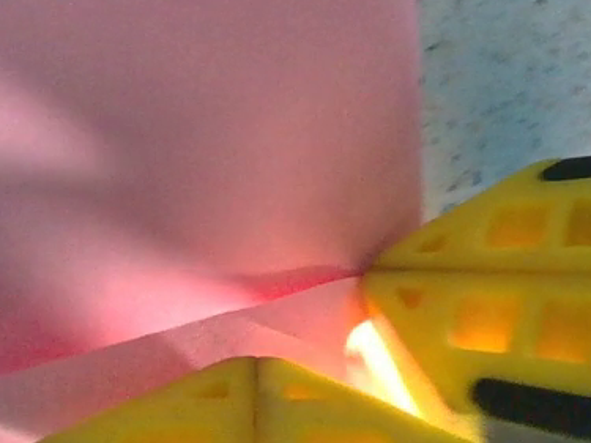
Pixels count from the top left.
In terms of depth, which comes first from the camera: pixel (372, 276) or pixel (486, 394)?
pixel (486, 394)
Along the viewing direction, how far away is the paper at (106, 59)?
approximately 8.4 centimeters
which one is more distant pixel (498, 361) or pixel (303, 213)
pixel (303, 213)
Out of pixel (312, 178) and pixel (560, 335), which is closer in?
pixel (560, 335)
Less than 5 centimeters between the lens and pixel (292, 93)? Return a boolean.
false
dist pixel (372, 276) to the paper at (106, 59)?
approximately 6.3 centimeters
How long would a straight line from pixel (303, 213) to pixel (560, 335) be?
approximately 4.5 centimeters
